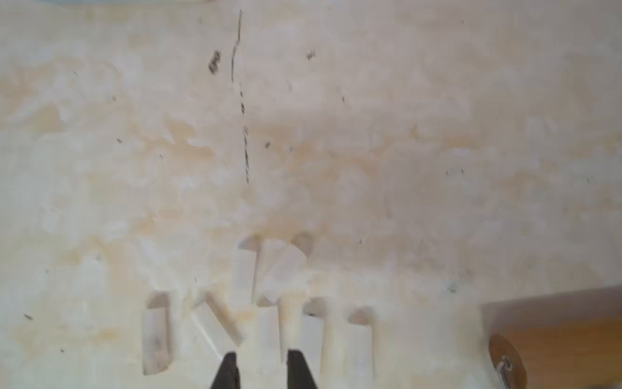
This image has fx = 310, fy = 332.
Input: In this image, which is closer: the point at (548, 42) or the wooden roller at (587, 352)?
Output: the wooden roller at (587, 352)
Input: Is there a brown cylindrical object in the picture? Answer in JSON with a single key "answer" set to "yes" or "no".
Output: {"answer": "yes"}
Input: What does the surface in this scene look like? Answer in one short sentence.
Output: It is a pale cream surface with yellowish blotches and dark scuff marks.
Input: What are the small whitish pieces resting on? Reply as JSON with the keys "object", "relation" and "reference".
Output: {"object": "small whitish pieces", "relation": "on", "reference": "pale, blotchy surface"}
Input: If you stretched a string from the spot at (157, 338) straight to the wooden roller at (587, 352), how long would it be (cm)?
Output: 24.5 cm
